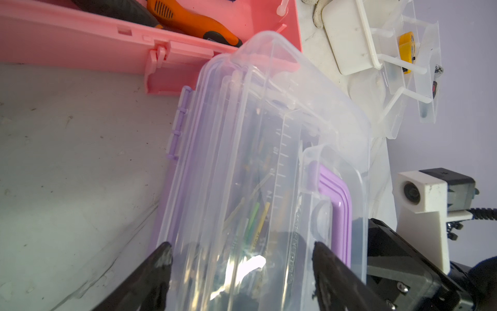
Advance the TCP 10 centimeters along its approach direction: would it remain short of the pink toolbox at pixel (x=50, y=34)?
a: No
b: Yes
a
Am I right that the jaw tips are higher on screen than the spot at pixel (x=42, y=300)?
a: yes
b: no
a
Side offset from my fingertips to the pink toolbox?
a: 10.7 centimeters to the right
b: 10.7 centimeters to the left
b
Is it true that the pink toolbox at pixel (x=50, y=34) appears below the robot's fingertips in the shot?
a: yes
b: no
b
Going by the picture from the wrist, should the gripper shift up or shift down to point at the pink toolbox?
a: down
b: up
b
